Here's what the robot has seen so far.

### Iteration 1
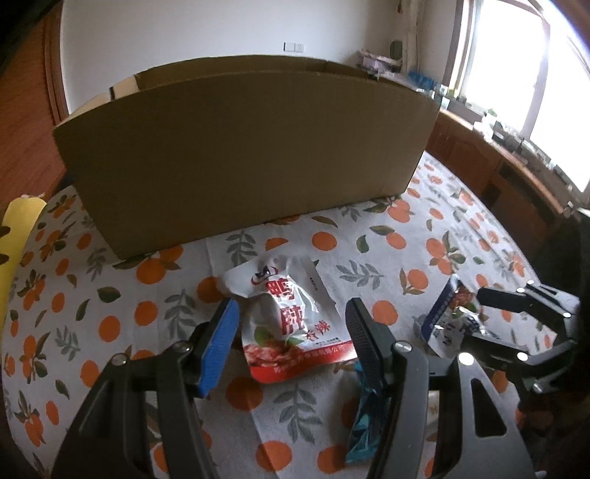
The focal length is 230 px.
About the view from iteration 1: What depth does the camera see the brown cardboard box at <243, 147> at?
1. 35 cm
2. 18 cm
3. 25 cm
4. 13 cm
4
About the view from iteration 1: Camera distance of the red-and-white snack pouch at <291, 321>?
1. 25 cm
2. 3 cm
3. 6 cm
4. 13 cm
4

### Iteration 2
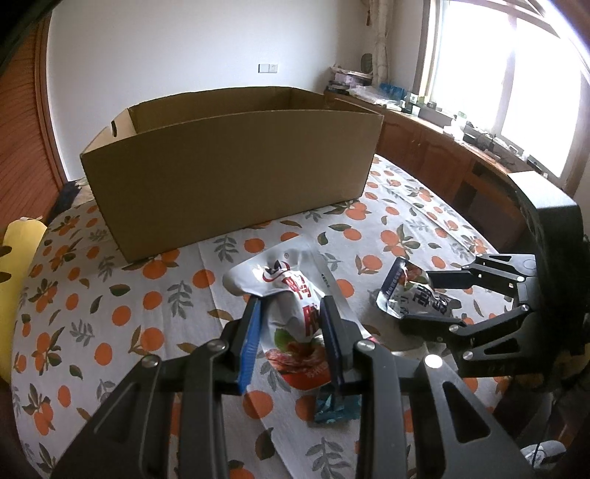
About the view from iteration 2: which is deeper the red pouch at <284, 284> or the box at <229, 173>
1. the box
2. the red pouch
1
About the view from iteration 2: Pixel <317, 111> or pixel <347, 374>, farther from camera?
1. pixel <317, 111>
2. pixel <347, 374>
1
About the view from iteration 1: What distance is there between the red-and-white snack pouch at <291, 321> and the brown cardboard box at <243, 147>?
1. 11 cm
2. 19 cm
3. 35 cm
1
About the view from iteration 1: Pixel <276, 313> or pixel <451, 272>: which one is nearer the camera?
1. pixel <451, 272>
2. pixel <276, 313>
2
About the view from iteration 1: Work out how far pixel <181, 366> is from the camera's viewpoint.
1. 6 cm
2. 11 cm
1
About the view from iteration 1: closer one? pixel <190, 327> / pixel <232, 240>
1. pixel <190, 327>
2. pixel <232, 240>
1
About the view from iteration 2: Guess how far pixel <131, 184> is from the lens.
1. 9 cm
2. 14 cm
2
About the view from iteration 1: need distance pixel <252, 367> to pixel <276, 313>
3 cm
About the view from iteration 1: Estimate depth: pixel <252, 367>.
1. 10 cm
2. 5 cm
1
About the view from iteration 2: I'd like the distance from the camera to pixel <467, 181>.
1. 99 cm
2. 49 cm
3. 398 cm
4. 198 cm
1
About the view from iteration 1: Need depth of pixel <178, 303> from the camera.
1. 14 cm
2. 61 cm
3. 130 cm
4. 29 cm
1
